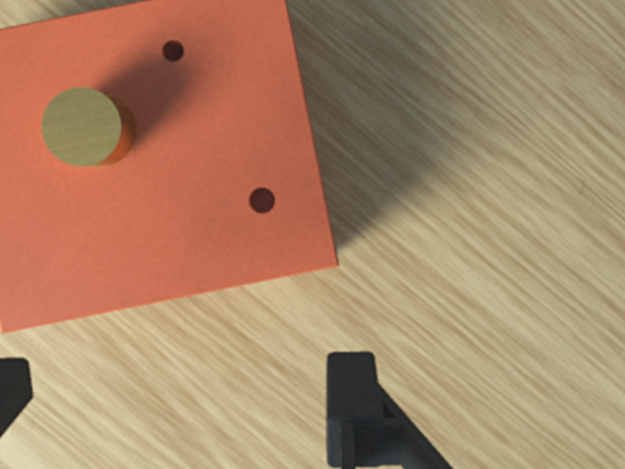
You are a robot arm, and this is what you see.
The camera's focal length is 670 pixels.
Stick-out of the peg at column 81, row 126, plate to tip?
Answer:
About 0.5 inches
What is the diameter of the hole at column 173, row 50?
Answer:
About 0.2 inches
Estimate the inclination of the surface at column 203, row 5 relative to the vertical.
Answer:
About 90°
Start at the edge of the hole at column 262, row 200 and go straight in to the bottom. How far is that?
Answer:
About 0.2 inches
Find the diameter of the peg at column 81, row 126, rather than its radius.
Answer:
About 0.6 inches
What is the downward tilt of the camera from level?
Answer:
About 85°
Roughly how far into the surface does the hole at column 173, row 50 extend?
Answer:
About 0.4 inches
